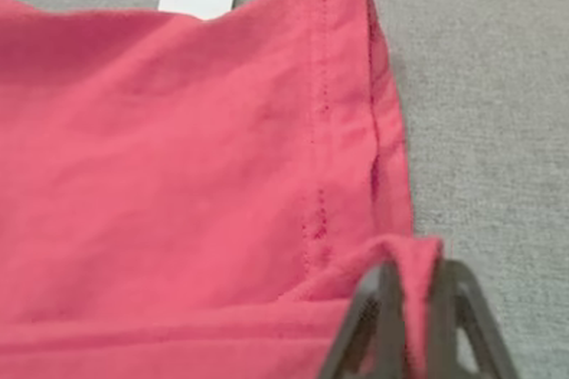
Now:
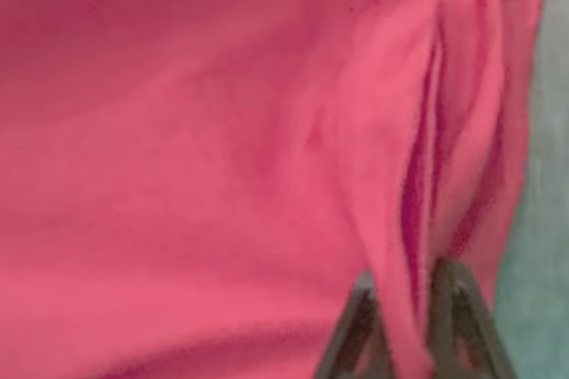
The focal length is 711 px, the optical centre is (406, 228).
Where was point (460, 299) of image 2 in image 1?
on the gripper
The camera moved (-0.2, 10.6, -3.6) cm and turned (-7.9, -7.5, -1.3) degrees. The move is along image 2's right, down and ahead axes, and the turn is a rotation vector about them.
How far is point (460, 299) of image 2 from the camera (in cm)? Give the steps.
In image 1: it moves with the camera, so can't triangulate
Estimated depth ≈ 9.6 cm
